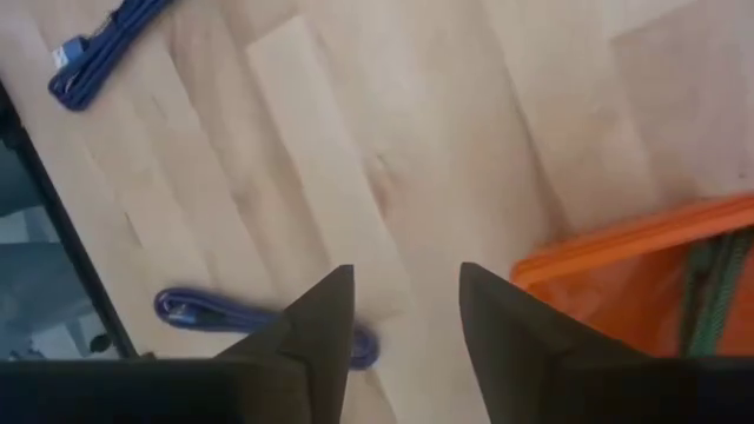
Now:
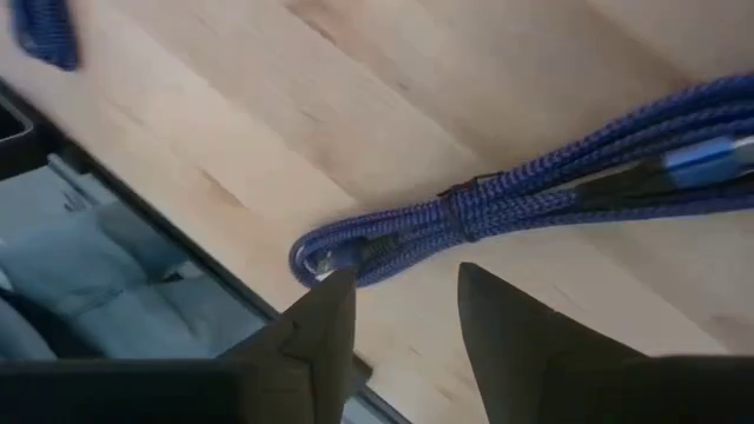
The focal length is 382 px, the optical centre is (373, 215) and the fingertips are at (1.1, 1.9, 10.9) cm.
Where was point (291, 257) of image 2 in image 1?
[157, 296]
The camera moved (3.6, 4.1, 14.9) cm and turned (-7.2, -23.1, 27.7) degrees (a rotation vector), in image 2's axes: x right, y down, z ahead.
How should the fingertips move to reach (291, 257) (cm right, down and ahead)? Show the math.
Same point in image 1: (157, 296)
Lens distortion: small
Corrected for the turn = (157, 296) rotated by (7.2, 23.1, -27.7) degrees = (370, 287)
Disparity in x = 370 − 291 = 79 px
Pixels from centre = 370 − 373 = -3 px
Depth = (focal length × move right − pixels from centre × move ahead) / disparity = (382 × 3.6 − (-3) × 14.9) / 79 = (1375.2 − (-44.7)) / 79 = 1419.9 / 79 = 18.0 cm
Right of the camera = (x − centre x) × depth / focal length = (291 − 373) × 18.0 / 382 = -3.9 cm
Down from the camera = (y − centre y) × depth / focal length = (257 − 215) × 18.0 / 382 = 2.0 cm
Offset = (right, down, depth) − fingertips = (-3.9, 2.0, 18.0) − (1.1, 1.9, 10.9) = (-5.0, 0.1, 7.1) cm
If I closed now, would that point be between the fingertips? no
